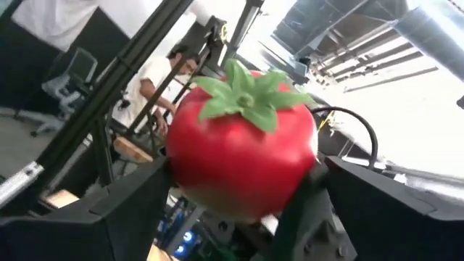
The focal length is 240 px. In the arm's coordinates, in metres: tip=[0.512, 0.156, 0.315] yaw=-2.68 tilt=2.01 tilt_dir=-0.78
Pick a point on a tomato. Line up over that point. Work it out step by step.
Tomato: pixel (243, 148)
Spot straight below the gripper: (224, 214)
Gap right in the picture ≈ -0.010 m (measured in the arm's xy plane; from this camera angle, the point appears right of the landing spot)
Gap up in the picture ≈ -0.024 m (measured in the arm's xy plane; from this camera angle, the point appears above the landing spot)
Picture right, in the arm's axes = (cos(yaw), sin(yaw)) = (cos(-2.68), sin(-2.68)) = (-0.895, -0.445)
Picture up, in the arm's axes = (-sin(yaw), cos(yaw)) = (0.445, -0.895)
Move = gap right * picture right + gap up * picture up = -0.010 * (-0.895, -0.445) + (-0.024) * (0.445, -0.895) = (-0.002, 0.026) m
New position = tip + move = (0.512, 0.156) + (-0.002, 0.026) = (0.510, 0.182) m
Distance to move = sqrt((-0.002)^2 + 0.026^2) = 0.026 m
Lined up already (within 0.02 m)? 0.026 >= 0.02, so no
